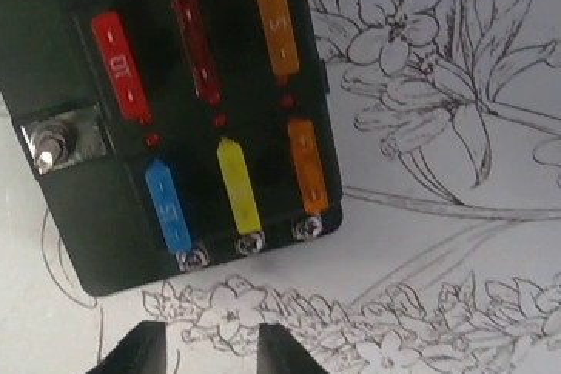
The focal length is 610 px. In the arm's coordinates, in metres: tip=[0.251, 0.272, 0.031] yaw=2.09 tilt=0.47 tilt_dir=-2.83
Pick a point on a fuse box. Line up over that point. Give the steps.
Fuse box: pixel (145, 33)
Where the gripper would land: (192, 297)
Error right in the image ≈ -0.009 m
Error up in the image ≈ 0.071 m
Image right, in the arm's axes = (cos(yaw), sin(yaw)) = (cos(2.09), sin(2.09)) = (-0.496, 0.868)
Image up, in the arm's axes = (-sin(yaw), cos(yaw)) = (-0.868, -0.496)
Move = error right · image right + error up · image up = -0.009 · (-0.496, 0.868) + 0.071 · (-0.868, -0.496) = (-0.057, -0.043) m
Goal = tip + move = (0.251, 0.272) + (-0.057, -0.043) = (0.194, 0.229) m
Distance to move = √((-0.057)² + (-0.043)²) = 0.071 m
Lined up before moving (within 0.02 m)? 0.071 ≥ 0.02, so no
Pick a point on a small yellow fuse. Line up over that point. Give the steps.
Small yellow fuse: pixel (231, 153)
Where the gripper would land: (192, 297)
Error right in the image ≈ 0.007 m
Error up in the image ≈ 0.049 m
Image right, in the arm's axes = (cos(yaw), sin(yaw)) = (cos(2.09), sin(2.09)) = (-0.496, 0.868)
Image up, in the arm's axes = (-sin(yaw), cos(yaw)) = (-0.868, -0.496)
Move = error right · image right + error up · image up = 0.007 · (-0.496, 0.868) + 0.049 · (-0.868, -0.496) = (-0.046, -0.018) m
Goal = tip + move = (0.251, 0.272) + (-0.046, -0.018) = (0.205, 0.254) m
Distance to move = √((-0.046)² + (-0.018)²) = 0.049 m
Lined up before moving (within 0.02 m)? 0.049 ≥ 0.02, so no
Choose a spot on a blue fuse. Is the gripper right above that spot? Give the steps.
Blue fuse: pixel (159, 179)
Where the gripper would land: (192, 297)
Error right in the image ≈ -0.007 m
Error up in the image ≈ 0.043 m
Image right, in the arm's axes = (cos(yaw), sin(yaw)) = (cos(2.09), sin(2.09)) = (-0.496, 0.868)
Image up, in the arm's axes = (-sin(yaw), cos(yaw)) = (-0.868, -0.496)
Move = error right · image right + error up · image up = -0.007 · (-0.496, 0.868) + 0.043 · (-0.868, -0.496) = (-0.034, -0.027) m
Goal = tip + move = (0.251, 0.272) + (-0.034, -0.027) = (0.217, 0.245) m
Distance to move = √((-0.034)² + (-0.027)²) = 0.043 m
Lined up (within 0.02 m)? 0.043 ≥ 0.02, so no
